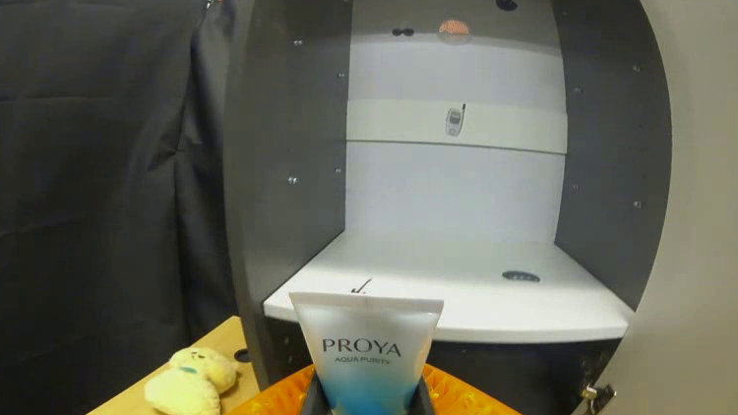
Work out how far point (611, 398) is from the camera's viewpoint. In mm, please. -> 170 millimetres
Looking at this photo, what's the depth of point (476, 92), in mm? -> 444 millimetres
From this vantage point, how far off is point (389, 46), in mm? -> 462 millimetres
Would you say point (190, 354) sits under 200 millimetres away from the camera? -> no
Is point (530, 135) farther from the camera than point (574, 249), or is it the other way around? -> point (530, 135)
